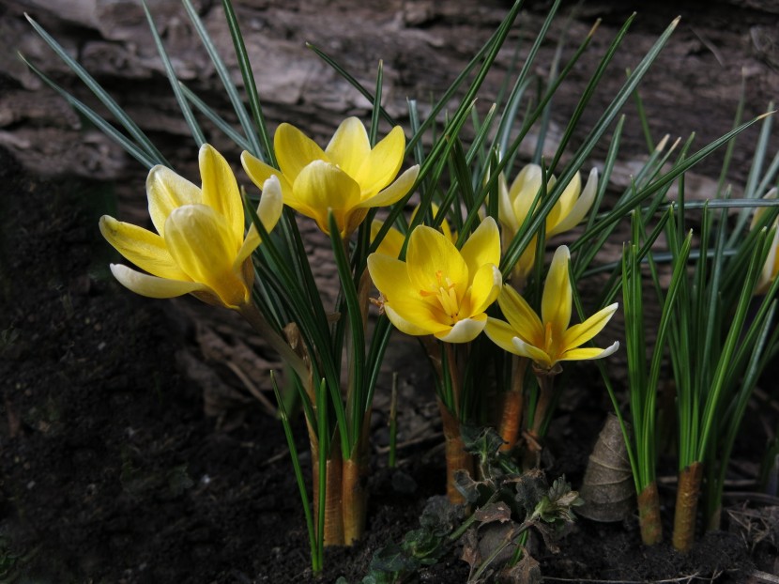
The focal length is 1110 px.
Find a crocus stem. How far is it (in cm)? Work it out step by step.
Position in the image: (356, 489)
Opposite edges: (350, 545), (366, 413)
Apparent size = √((366 − 350)² + (545 − 413)²) = 133 px
Real size ≈ 4.1 cm
Depth = focal length × real size / apparent size = 1110 × 4.1 / 133 = 34.2 cm
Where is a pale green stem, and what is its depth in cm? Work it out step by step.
Position in the image: (274, 339)
Opposite edges: (242, 305), (308, 377)
Apparent size = √((308 − 242)² + (377 − 305)²) = 98 px
Real size ≈ 2.7 cm
Depth = focal length × real size / apparent size = 1110 × 2.7 / 98 = 30.6 cm
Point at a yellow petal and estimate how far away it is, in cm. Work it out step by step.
Position in the image: (206, 251)
Opposite edges: (178, 207), (239, 304)
Apparent size = √((239 − 178)² + (304 − 207)²) = 115 px
Real size ≈ 2.9 cm
Depth = focal length × real size / apparent size = 1110 × 2.9 / 115 = 28.0 cm
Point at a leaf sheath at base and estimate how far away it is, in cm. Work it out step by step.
Position in the image: (454, 453)
Opposite edges: (440, 400), (460, 502)
Apparent size = √((460 − 440)² + (502 − 400)²) = 104 px
Real size ≈ 3.2 cm
Depth = focal length × real size / apparent size = 1110 × 3.2 / 104 = 34.2 cm
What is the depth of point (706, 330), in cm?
34.4
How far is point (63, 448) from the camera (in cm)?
36.4
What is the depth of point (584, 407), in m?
0.459
